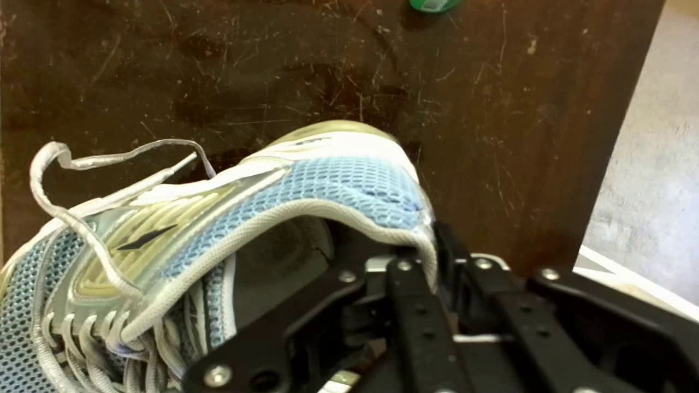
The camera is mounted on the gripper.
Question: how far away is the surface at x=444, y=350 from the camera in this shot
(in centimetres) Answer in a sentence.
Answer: In camera coordinates, the surface at x=444, y=350 has a depth of 8.1 cm.

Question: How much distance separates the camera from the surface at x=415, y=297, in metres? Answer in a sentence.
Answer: From where the picture was taken, the surface at x=415, y=297 is about 0.101 m away.

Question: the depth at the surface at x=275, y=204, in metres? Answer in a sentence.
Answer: The camera sees the surface at x=275, y=204 at a depth of 0.148 m.

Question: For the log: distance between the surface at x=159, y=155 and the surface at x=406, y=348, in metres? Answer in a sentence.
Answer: The distance of the surface at x=159, y=155 from the surface at x=406, y=348 is about 0.293 m.

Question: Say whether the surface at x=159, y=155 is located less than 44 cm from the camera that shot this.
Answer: Yes

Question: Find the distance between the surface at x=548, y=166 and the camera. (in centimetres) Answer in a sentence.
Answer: In camera coordinates, the surface at x=548, y=166 has a depth of 31.7 cm.

